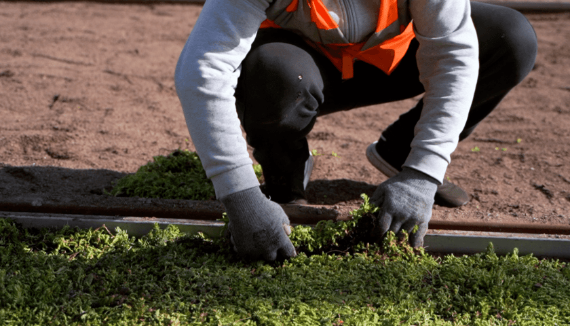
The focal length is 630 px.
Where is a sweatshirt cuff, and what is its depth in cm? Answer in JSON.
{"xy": [235, 180], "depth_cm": 118.3}
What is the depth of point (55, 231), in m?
1.313
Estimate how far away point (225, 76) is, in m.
1.192
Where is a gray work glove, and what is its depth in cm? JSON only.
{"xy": [405, 204], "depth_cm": 124.1}
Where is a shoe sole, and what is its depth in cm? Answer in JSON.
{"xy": [308, 170], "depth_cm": 160.9}
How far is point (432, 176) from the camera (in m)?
1.253
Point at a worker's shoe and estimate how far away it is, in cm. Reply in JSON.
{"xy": [389, 170], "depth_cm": 162.0}
